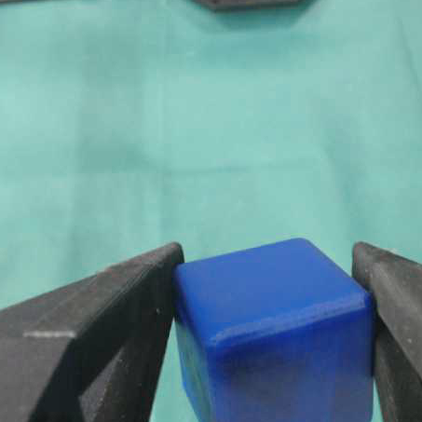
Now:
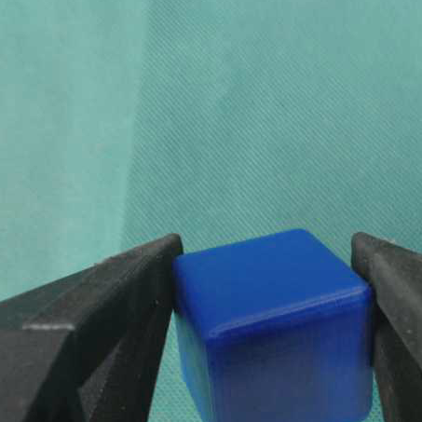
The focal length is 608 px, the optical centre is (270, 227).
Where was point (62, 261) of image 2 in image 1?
hidden
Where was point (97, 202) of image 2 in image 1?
hidden
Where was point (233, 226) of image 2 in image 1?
hidden
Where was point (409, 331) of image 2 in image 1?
on the gripper
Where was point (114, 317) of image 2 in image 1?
on the gripper
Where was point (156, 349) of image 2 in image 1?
on the gripper
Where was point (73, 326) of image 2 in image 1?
on the gripper
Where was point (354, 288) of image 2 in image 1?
moved
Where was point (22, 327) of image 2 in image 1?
on the gripper
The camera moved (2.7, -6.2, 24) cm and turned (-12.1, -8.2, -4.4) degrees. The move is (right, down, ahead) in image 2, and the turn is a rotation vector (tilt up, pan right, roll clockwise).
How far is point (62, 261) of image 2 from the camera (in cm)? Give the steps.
Match in image 1: hidden, so can't triangulate
Depth by eye ≈ 21.6 cm
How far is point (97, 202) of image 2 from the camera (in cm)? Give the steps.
Match in image 1: hidden, so can't triangulate
Depth by eye ≈ 22.0 cm
